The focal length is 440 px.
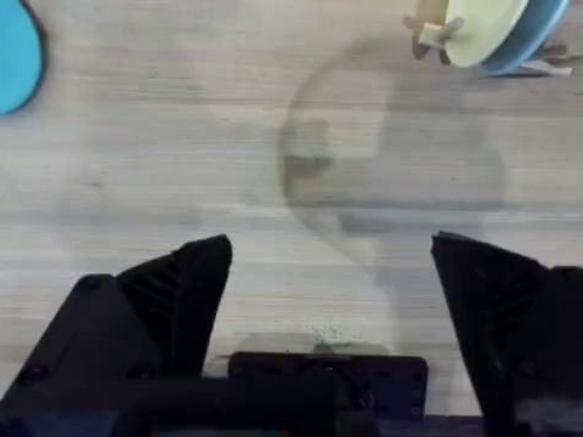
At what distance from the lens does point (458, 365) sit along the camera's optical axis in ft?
1.461

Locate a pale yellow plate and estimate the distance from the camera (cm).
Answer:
[484,28], 28.7 cm

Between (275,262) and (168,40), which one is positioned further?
(275,262)

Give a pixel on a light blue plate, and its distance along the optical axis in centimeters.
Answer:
(537,35), 26.1 centimeters

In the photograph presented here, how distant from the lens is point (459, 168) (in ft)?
1.283

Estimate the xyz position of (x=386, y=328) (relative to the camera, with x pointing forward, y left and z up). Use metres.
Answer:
(0.440, -0.096, -0.110)

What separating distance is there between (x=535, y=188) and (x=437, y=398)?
238 mm

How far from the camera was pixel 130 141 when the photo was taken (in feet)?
1.339

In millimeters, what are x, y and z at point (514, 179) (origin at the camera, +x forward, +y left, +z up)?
(390, -203, 36)

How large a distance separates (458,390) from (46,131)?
1.539 feet

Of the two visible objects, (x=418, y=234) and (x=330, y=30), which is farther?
(x=418, y=234)

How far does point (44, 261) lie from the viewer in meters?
0.448

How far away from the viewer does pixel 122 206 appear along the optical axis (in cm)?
42.6

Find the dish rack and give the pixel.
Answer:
[439, 29]

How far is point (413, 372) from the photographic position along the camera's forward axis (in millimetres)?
442

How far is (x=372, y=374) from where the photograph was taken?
44.7 cm

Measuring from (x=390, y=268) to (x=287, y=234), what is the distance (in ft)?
0.343

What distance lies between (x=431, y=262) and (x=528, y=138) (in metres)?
0.142

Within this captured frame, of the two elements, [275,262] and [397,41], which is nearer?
[397,41]

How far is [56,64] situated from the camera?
395 mm
